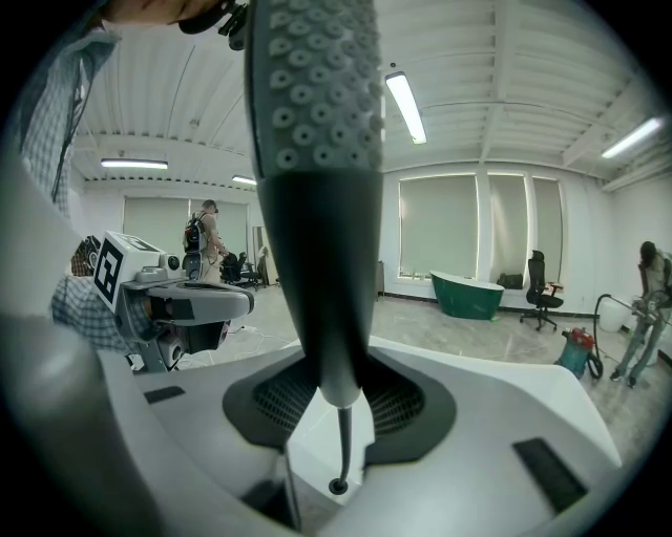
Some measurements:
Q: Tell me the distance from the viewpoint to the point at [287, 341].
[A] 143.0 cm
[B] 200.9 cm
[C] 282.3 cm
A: [B]
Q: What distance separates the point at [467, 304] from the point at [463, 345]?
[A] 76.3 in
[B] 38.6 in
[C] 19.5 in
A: [B]
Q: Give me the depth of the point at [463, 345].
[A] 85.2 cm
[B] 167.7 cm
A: [B]
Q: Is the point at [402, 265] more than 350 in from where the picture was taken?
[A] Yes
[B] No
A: [B]
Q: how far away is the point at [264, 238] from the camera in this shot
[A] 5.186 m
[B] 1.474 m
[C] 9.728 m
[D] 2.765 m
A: [A]
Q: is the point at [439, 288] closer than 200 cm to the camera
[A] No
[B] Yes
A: [A]
